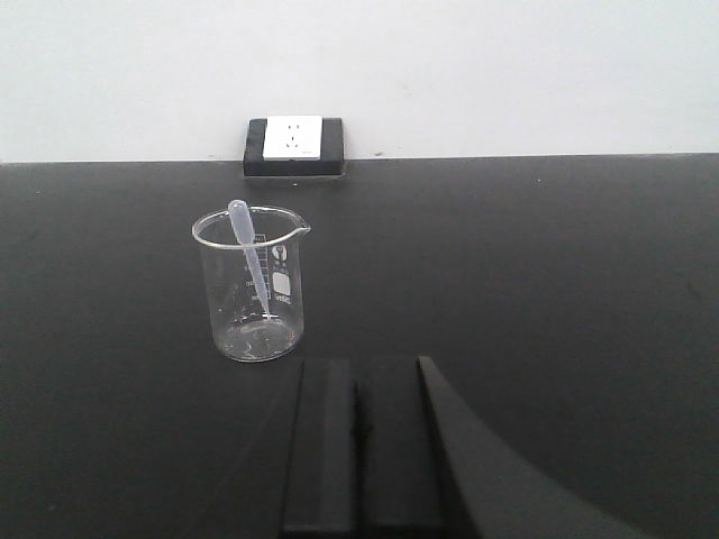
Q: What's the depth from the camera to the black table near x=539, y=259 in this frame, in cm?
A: 55.9cm
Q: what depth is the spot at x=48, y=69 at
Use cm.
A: 85.8cm
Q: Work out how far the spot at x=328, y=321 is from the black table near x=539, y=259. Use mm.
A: 233mm
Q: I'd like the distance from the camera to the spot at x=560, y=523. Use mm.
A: 65mm
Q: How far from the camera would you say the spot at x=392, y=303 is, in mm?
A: 487mm
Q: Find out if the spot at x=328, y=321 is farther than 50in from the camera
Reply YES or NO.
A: NO
